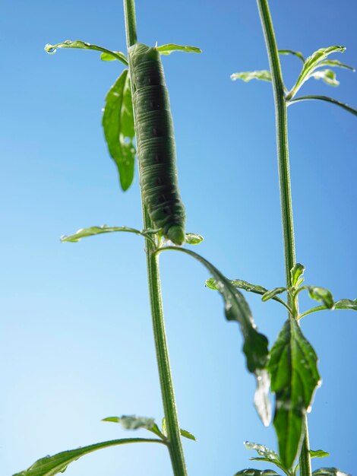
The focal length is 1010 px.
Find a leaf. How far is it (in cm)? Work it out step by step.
Location: (245, 325)
Edges: (189, 249), (268, 423)
Size in pixels = √((268 - 189)² + (423 - 249)²) = 191 px
True size ≈ 6.8 cm
Distance = focal length × true size / size in pixels = 1010 × 6.8 / 191 = 36.0 cm
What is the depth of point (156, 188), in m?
0.396
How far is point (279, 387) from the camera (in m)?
0.372
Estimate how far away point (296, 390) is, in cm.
36.8
